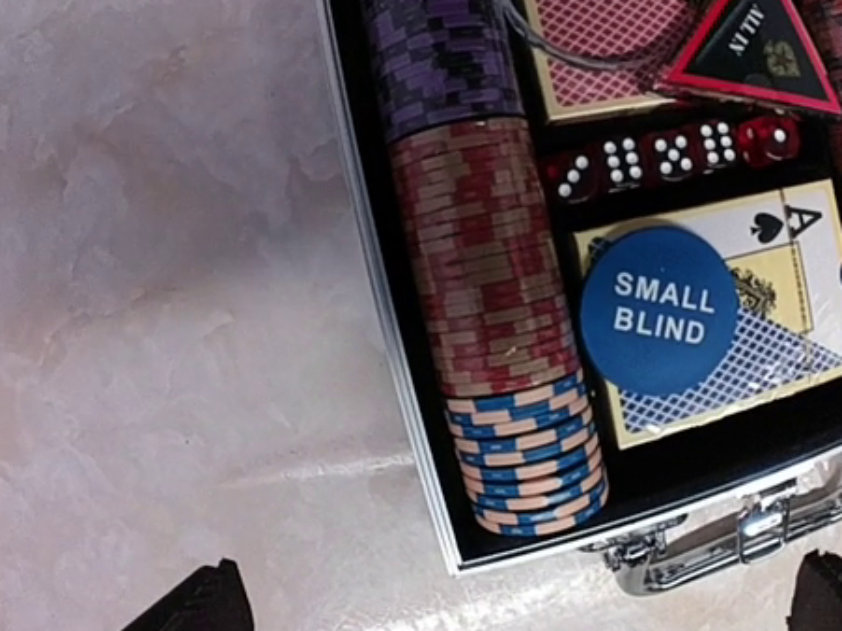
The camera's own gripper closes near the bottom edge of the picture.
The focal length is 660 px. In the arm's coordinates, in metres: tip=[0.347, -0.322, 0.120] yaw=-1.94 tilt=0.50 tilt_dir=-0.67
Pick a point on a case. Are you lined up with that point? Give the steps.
Case: pixel (788, 465)
Spot straight below the gripper: (470, 480)
Offset right in the image ~ 0.098 m
Offset up in the image ~ -0.006 m, after correcting for the viewing angle (in raw pixels, the point is above the landing spot)
Image right, in the arm's axes = (cos(yaw), sin(yaw)) = (cos(-1.94), sin(-1.94)) = (-0.361, -0.933)
Image up, in the arm's axes = (-sin(yaw), cos(yaw)) = (0.933, -0.361)
Move = offset right * image right + offset up * image up = 0.098 * (-0.361, -0.933) + (-0.006) * (0.933, -0.361) = (-0.041, -0.089) m
Target = tip + move = (0.347, -0.322) + (-0.041, -0.089) = (0.306, -0.411) m
Distance to move = sqrt((-0.041)**2 + (-0.089)**2) = 0.098 m
Lined up (within 0.02 m)? 0.098 >= 0.02, so no
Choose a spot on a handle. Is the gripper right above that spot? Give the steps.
Handle: pixel (766, 531)
Spot straight below the gripper: (470, 480)
Offset right in the image ~ 0.106 m
Offset up in the image ~ -0.038 m
Image right, in the arm's axes = (cos(yaw), sin(yaw)) = (cos(-1.94), sin(-1.94)) = (-0.361, -0.933)
Image up, in the arm's axes = (-sin(yaw), cos(yaw)) = (0.933, -0.361)
Move = offset right * image right + offset up * image up = 0.106 * (-0.361, -0.933) + (-0.038) * (0.933, -0.361) = (-0.074, -0.085) m
Target = tip + move = (0.347, -0.322) + (-0.074, -0.085) = (0.273, -0.407) m
Distance to move = sqrt((-0.074)**2 + (-0.085)**2) = 0.113 m
Lined up (within 0.02 m)? 0.113 >= 0.02, so no
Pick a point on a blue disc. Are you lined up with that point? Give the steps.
Blue disc: pixel (659, 307)
Spot straight below the gripper: (470, 480)
Offset right in the image ~ 0.055 m
Offset up in the image ~ 0.044 m
Image right, in the arm's axes = (cos(yaw), sin(yaw)) = (cos(-1.94), sin(-1.94)) = (-0.361, -0.933)
Image up, in the arm's axes = (-sin(yaw), cos(yaw)) = (0.933, -0.361)
Move = offset right * image right + offset up * image up = 0.055 * (-0.361, -0.933) + 0.044 * (0.933, -0.361) = (0.021, -0.067) m
Target = tip + move = (0.347, -0.322) + (0.021, -0.067) = (0.368, -0.389) m
Distance to move = sqrt(0.021**2 + (-0.067)**2) = 0.070 m
Lined up (within 0.02 m)? 0.070 >= 0.02, so no
